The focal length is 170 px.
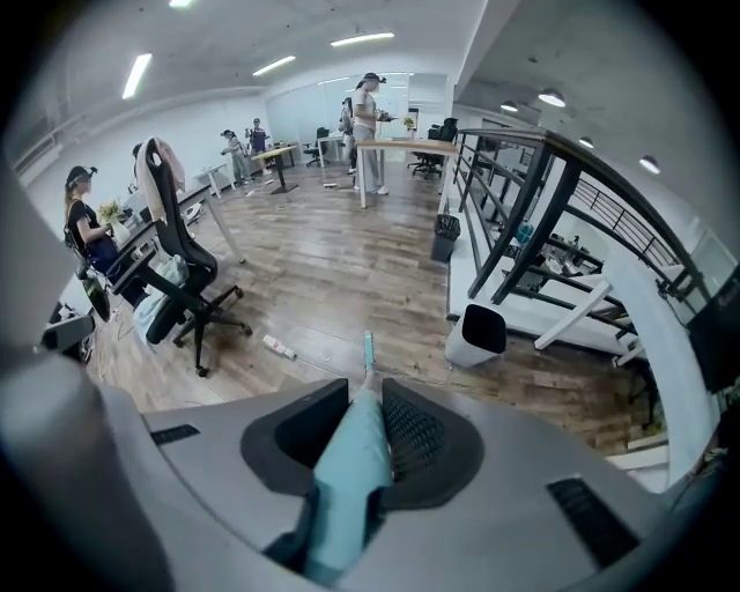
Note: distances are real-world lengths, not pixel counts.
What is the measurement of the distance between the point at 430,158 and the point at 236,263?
371.3cm

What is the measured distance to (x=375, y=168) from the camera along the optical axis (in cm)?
212.3

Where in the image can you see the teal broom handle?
[347, 474]

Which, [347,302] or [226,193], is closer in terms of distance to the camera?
[347,302]

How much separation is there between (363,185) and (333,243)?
0.85 metres

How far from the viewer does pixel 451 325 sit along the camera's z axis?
3.253 feet

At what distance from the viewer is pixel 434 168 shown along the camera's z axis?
299.5 cm

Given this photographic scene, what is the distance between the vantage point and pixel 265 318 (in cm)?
105.7

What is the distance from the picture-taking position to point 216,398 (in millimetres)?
721

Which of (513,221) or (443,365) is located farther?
(443,365)

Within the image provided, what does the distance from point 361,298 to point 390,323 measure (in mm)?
254

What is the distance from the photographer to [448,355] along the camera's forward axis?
2.783 feet

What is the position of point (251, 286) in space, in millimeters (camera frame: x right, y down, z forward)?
(-931, -78, 1250)

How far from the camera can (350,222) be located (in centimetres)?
178.9

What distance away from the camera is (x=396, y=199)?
2.19 m

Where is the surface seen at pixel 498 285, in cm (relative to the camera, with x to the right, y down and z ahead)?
(90.7, -7.5, 104.2)

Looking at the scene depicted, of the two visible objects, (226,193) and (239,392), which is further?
(226,193)

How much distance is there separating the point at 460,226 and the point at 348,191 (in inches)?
69.82
